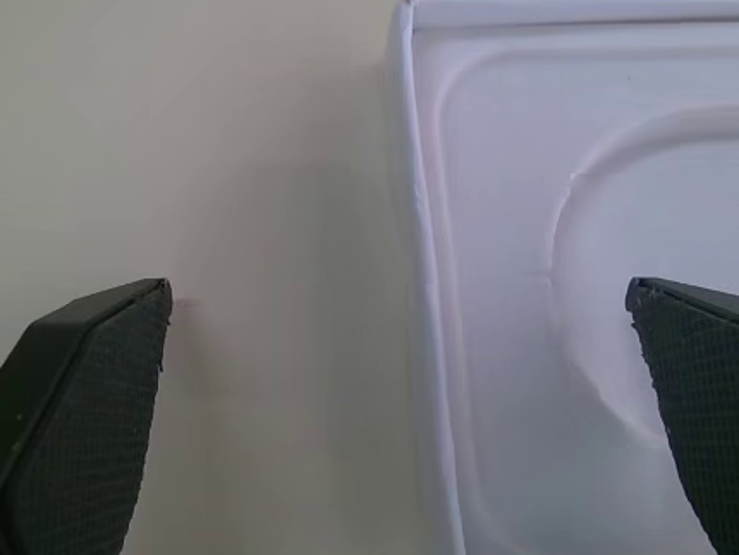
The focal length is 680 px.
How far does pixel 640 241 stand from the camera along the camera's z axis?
11.1 cm

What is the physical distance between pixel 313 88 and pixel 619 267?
5.8 cm

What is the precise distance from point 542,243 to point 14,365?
7.5cm

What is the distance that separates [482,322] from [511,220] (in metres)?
0.017

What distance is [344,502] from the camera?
0.103m

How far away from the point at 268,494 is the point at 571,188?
0.218ft

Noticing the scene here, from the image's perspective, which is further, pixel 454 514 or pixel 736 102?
pixel 736 102

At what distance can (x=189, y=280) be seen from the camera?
106 millimetres

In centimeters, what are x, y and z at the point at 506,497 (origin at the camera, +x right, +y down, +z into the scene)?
(1.9, 3.1, 9.8)

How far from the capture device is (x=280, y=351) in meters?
0.106

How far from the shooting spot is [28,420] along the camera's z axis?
0.201ft

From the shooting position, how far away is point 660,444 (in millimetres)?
105

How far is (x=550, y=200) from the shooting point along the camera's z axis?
107mm

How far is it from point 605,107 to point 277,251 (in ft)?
0.197

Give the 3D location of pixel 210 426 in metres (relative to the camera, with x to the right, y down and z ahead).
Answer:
(-0.024, 0.022, 0.101)

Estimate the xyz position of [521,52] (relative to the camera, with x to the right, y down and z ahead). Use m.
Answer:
(0.026, -0.038, 0.114)

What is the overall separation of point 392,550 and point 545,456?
0.088 feet

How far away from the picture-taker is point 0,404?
6.3 cm

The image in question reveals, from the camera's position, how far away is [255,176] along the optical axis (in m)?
0.111
